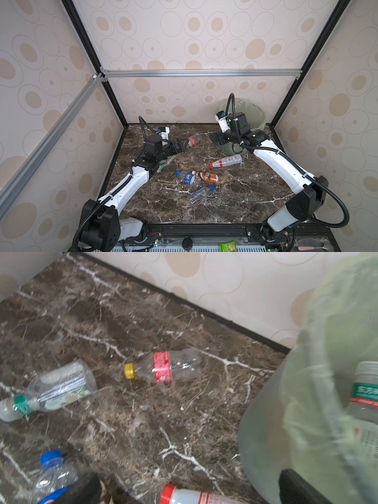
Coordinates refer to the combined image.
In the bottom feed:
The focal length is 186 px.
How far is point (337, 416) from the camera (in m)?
0.103
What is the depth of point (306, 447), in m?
0.114
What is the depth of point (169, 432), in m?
0.372
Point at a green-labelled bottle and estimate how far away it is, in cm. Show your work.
Pixel: (51, 391)
Endpoints: (38, 377), (52, 410)
Size in the image = sqrt((52 - 38)^2 + (410 - 377)^2) = 36 px
Real size: about 6.5 cm
Distance from the camera = focal length * real size / size in the image = 186 * 6.5 / 36 = 33.6 cm
